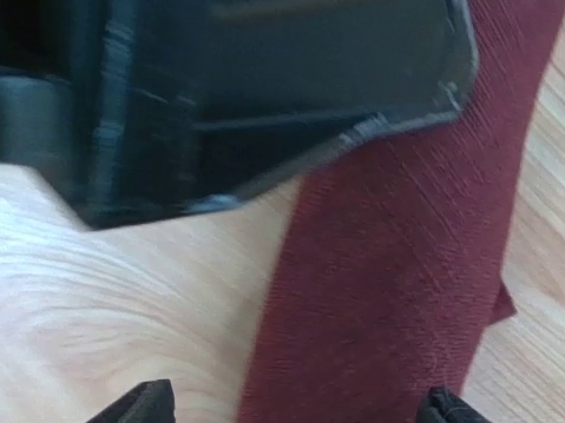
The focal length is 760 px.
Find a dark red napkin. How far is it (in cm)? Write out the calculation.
Location: (383, 299)
Edges: (270, 289), (476, 345)
Span in the image = sqrt((476 - 270)**2 + (345 - 289)**2) = 213 px
Real span ~ 5.2 cm
Distance = focal length * real span / span in the image = 760 * 5.2 / 213 = 18.6 cm
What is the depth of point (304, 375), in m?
0.18
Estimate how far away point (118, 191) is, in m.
0.08
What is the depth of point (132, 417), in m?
0.12
